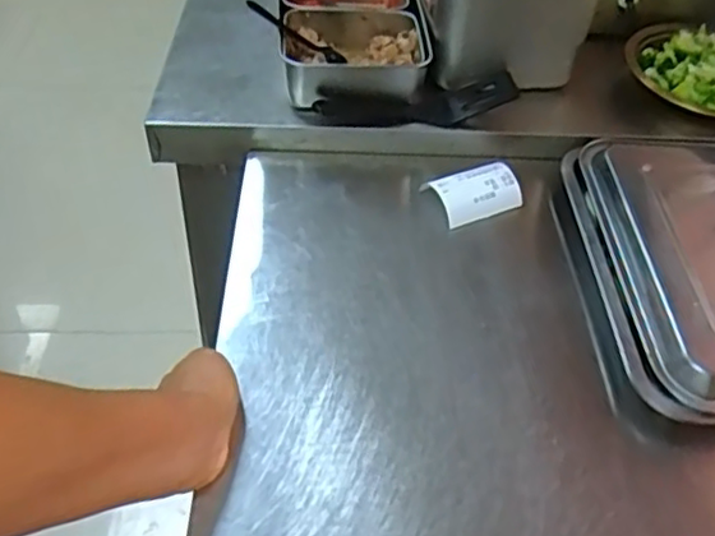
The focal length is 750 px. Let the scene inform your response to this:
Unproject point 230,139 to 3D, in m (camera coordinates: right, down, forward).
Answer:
(-0.119, -0.123, 0.707)

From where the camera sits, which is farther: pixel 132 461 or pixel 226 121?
pixel 226 121

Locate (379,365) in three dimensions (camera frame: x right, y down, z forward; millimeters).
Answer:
(18, 70, 571)

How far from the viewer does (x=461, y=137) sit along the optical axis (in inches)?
28.25

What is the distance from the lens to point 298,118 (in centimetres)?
71.2

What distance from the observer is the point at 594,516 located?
0.50 metres

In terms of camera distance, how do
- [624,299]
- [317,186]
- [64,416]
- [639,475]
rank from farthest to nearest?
[317,186] → [624,299] → [639,475] → [64,416]

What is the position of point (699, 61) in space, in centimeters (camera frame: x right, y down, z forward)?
(35.0, -21.0, 72.1)

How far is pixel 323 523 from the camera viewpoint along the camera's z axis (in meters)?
0.49

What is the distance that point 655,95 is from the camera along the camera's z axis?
777 millimetres

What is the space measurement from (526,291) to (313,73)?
27.6 cm

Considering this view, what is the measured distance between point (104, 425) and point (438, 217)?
33.5 centimetres

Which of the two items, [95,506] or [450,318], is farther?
[450,318]

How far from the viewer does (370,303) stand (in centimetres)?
60.3

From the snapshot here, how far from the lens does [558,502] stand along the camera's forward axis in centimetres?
50.1

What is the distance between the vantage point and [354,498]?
502mm

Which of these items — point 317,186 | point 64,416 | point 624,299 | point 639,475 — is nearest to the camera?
point 64,416

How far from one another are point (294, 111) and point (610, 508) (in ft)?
1.43

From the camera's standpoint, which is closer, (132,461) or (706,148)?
(132,461)

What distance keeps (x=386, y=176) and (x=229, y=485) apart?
1.036 ft

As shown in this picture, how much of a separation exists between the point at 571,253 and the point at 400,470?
236 mm

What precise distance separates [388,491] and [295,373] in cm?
10.9

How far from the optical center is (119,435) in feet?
1.39
